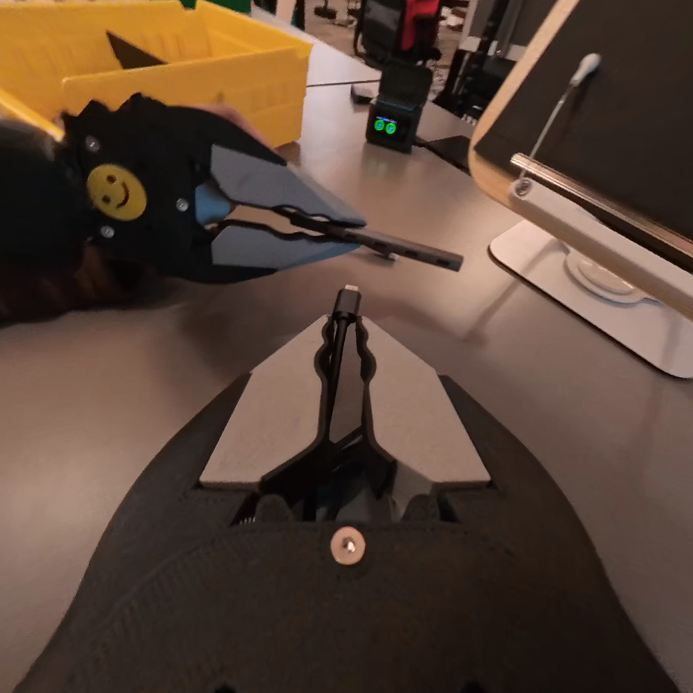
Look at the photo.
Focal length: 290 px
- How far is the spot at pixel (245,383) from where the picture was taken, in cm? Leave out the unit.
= 9
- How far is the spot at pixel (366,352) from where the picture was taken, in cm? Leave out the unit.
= 11
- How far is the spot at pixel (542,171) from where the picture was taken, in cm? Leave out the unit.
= 24
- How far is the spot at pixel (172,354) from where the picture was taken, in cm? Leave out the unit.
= 21
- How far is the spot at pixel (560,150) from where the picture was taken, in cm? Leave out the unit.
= 23
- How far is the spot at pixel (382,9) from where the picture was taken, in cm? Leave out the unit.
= 191
